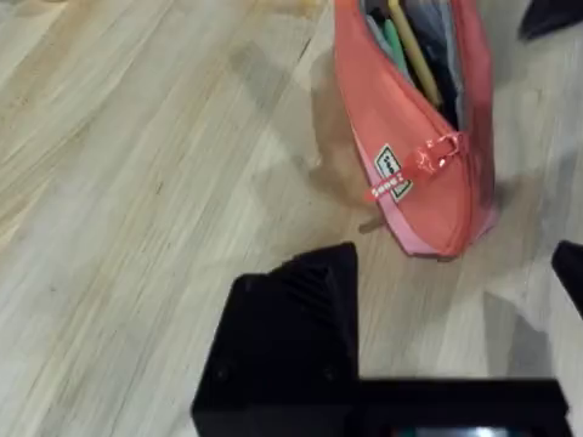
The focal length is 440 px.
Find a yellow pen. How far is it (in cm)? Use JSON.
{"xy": [412, 47], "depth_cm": 34.1}
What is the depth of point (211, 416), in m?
0.100
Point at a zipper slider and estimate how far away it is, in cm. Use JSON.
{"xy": [428, 159], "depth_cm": 26.7}
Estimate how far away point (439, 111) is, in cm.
31.5
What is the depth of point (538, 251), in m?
0.329
